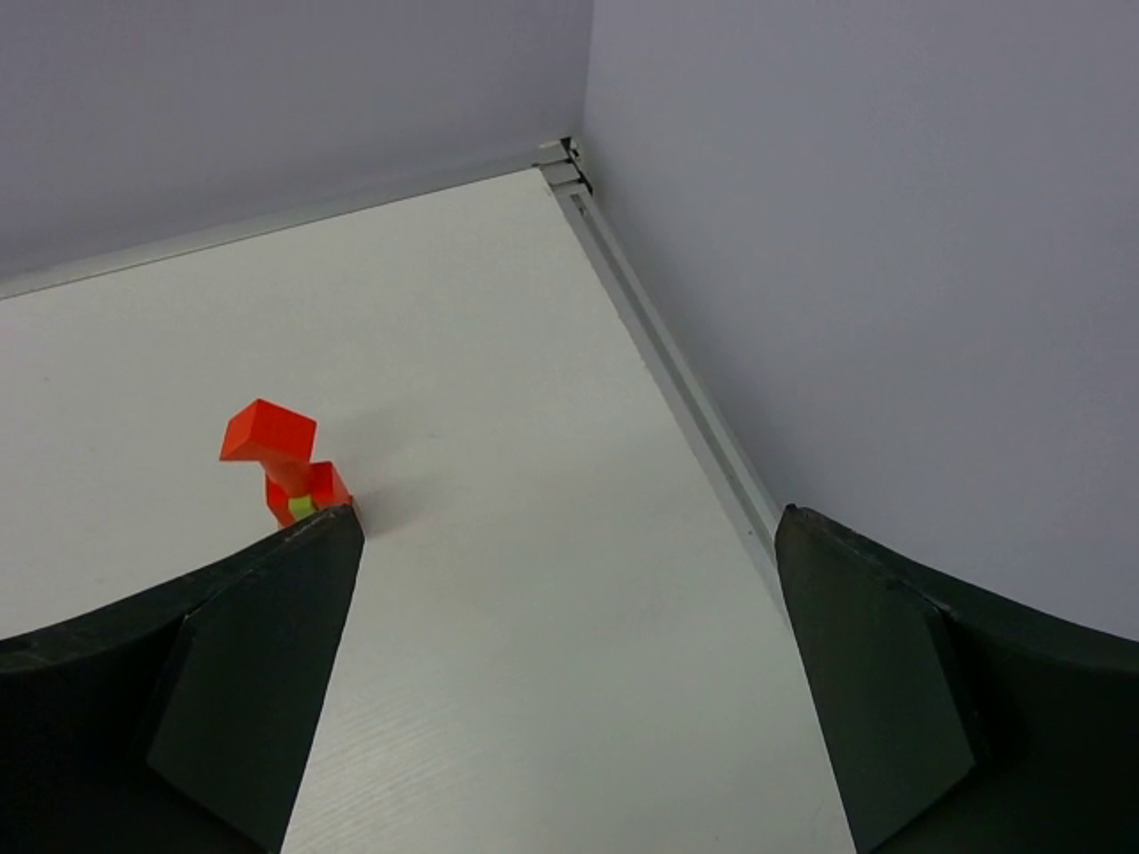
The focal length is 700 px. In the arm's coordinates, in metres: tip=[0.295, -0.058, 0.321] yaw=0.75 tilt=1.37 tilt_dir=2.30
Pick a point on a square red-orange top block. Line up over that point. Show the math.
Square red-orange top block: pixel (267, 431)
Where the gripper would land: (541, 714)
Gap right in the picture ≈ -0.148 m
Gap up in the picture ≈ 0.121 m
Picture right, in the arm's axes = (cos(yaw), sin(yaw)) = (cos(0.75), sin(0.75)) = (0.732, 0.682)
Picture up, in the arm's axes = (-sin(yaw), cos(yaw)) = (-0.682, 0.732)
Move = gap right × picture right + gap up × picture up = -0.148 × (0.732, 0.682) + 0.121 × (-0.682, 0.732) = (-0.191, -0.012) m
New position = tip + move = (0.295, -0.058) + (-0.191, -0.012) = (0.104, -0.070) m
Length of the move = √((-0.191)² + (-0.012)²) = 0.191 m
Lined up already (within 0.02 m)? 0.191 ≥ 0.02, so no
